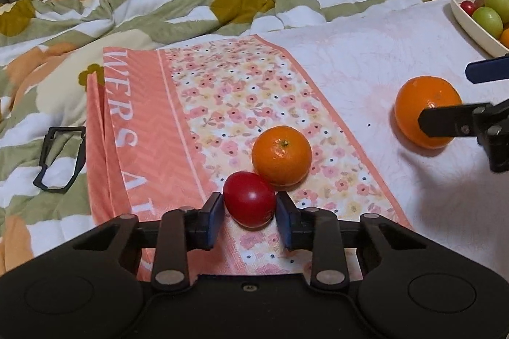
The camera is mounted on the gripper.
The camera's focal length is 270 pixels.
<question>To reach the black plastic clip, does the small red tomato @ [249, 204] need to go left or right, judging by the image?</question>
<answer>Left</answer>
<question>Which vertical direction in the frame gets the black plastic clip over to the floral towel @ [236, 87]?</question>
<answer>Up</answer>
<question>In camera-relative terms, what left/right, up/down and forward/back movement carries the floral towel @ [236, 87] to the position of the small red tomato @ [249, 204]?</question>
<answer>Right: 1.2 cm, down: 7.6 cm, back: 8.1 cm</answer>
